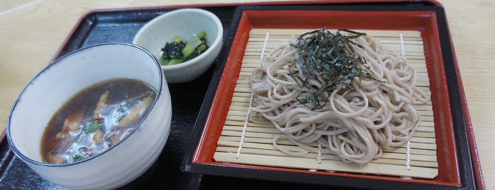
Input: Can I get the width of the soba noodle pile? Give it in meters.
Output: 0.147 meters.
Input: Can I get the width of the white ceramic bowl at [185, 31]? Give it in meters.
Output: 0.099 meters.
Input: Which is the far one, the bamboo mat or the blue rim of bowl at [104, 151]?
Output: The bamboo mat.
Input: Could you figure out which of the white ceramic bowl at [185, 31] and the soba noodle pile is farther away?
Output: The white ceramic bowl.
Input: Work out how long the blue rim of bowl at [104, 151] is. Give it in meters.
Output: 0.117 meters.
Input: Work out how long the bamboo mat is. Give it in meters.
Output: 0.183 meters.
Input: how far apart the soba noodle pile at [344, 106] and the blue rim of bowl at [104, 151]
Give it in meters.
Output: 0.189 meters.
